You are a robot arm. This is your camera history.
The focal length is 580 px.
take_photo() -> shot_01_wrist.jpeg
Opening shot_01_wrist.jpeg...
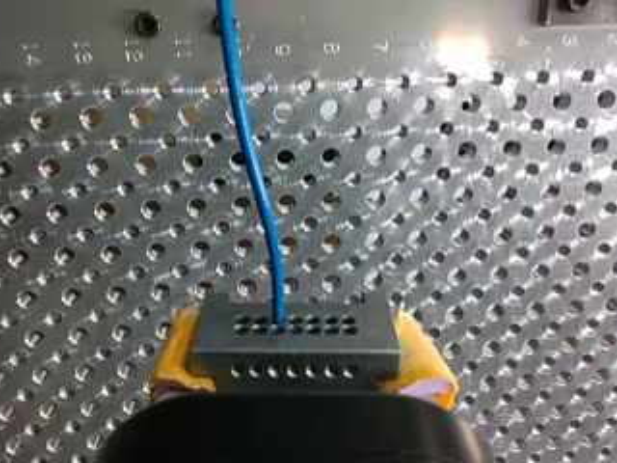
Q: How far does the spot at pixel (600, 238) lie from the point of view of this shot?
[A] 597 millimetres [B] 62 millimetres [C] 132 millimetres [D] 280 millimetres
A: D
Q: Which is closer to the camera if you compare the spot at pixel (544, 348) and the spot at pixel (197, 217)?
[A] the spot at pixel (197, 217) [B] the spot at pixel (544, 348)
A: A
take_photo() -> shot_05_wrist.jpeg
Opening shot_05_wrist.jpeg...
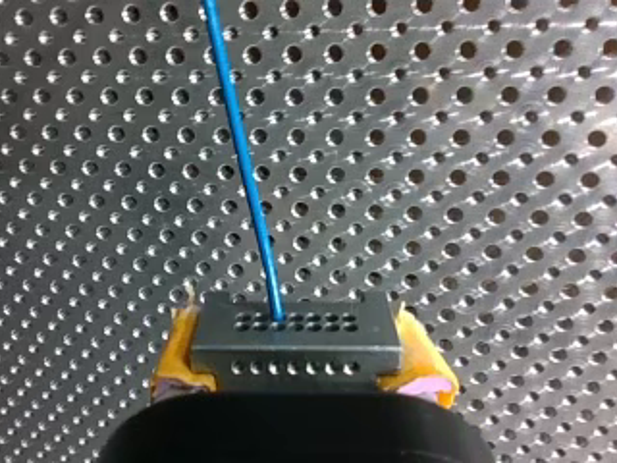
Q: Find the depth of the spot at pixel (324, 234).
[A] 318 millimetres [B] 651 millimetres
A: A
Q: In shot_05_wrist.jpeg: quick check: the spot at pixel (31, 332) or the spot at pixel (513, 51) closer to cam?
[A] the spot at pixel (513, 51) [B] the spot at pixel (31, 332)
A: A
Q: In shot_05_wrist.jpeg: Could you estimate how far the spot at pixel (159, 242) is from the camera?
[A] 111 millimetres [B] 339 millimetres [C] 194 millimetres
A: B
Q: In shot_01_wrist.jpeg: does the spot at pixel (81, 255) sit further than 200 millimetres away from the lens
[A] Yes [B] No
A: A
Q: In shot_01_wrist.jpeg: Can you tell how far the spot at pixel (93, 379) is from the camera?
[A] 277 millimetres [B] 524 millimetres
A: A
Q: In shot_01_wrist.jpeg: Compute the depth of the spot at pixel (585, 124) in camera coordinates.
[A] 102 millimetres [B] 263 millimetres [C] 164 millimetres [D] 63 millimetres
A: B
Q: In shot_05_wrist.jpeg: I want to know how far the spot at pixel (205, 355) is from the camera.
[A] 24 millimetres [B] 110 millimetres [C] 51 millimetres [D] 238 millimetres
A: B
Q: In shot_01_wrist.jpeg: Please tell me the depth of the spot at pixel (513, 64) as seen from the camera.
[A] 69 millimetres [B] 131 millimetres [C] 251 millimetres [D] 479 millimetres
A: C
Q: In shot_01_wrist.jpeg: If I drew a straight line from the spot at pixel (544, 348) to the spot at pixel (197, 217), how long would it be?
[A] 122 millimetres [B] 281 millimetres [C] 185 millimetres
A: C
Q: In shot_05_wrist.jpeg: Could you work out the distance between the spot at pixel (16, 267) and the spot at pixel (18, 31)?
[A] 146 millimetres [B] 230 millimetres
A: A
